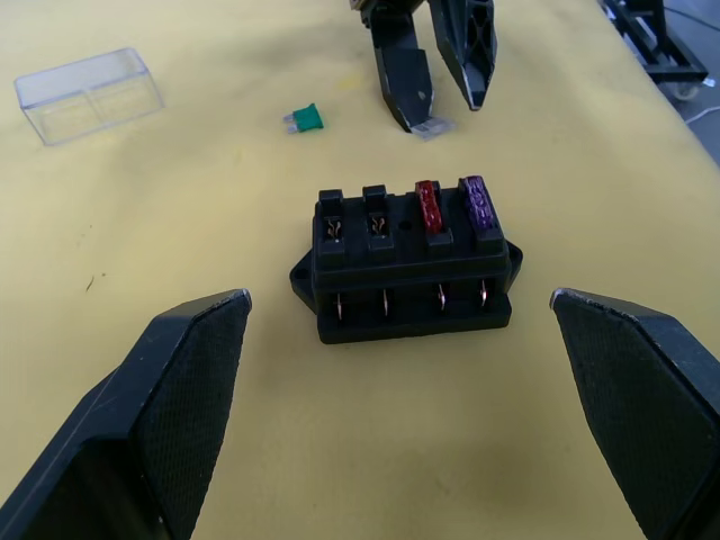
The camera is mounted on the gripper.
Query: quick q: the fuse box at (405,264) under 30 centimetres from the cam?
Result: Yes.
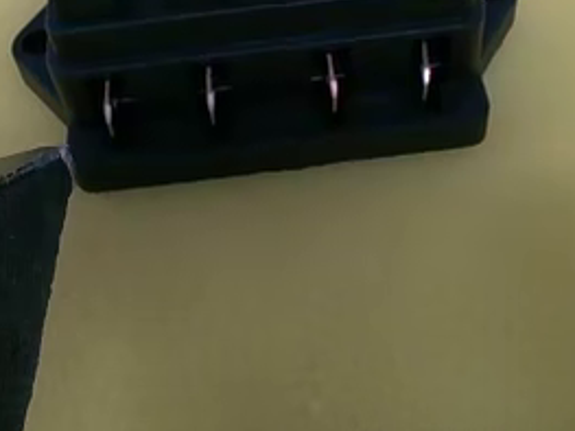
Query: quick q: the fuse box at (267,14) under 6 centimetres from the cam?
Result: No.
